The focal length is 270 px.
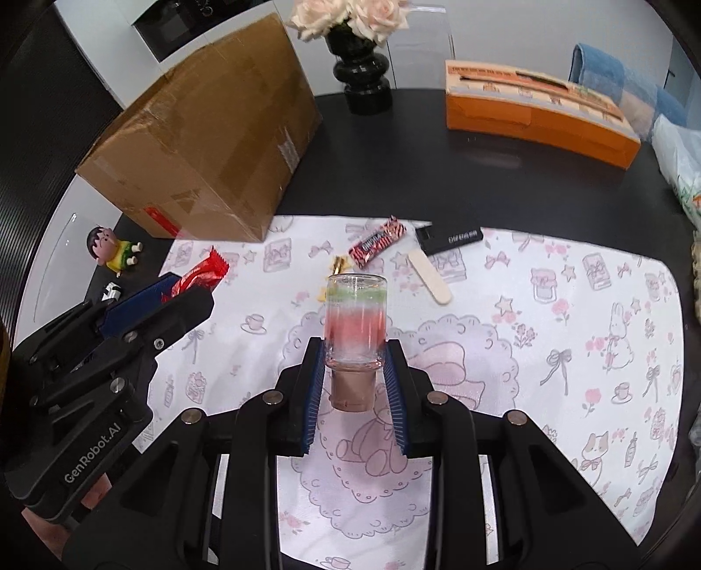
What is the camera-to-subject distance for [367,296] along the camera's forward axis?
0.393 ft

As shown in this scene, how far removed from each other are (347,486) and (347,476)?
0.033ft

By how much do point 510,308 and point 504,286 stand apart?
0.023m

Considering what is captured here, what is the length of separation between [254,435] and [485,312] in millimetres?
232

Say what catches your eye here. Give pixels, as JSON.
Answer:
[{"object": "small clear glass bottle", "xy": [356, 322]}]

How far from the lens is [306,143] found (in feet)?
1.280

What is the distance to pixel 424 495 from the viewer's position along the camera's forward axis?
17.6 cm

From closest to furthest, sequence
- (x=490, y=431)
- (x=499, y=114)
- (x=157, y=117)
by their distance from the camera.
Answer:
(x=490, y=431)
(x=157, y=117)
(x=499, y=114)

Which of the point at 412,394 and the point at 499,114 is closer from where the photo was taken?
the point at 412,394

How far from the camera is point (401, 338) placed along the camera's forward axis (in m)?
0.244

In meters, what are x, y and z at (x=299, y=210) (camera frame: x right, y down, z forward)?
(-0.068, -0.089, 0.341)

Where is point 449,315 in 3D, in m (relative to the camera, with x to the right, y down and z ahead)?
(0.092, 0.035, 0.242)

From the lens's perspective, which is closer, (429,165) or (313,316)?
(313,316)

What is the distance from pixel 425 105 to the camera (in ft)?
1.267

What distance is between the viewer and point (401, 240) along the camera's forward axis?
0.286 metres

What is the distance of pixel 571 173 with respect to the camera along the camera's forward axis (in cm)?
26.6

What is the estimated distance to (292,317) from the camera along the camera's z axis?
0.280m

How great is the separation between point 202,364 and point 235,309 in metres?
0.083
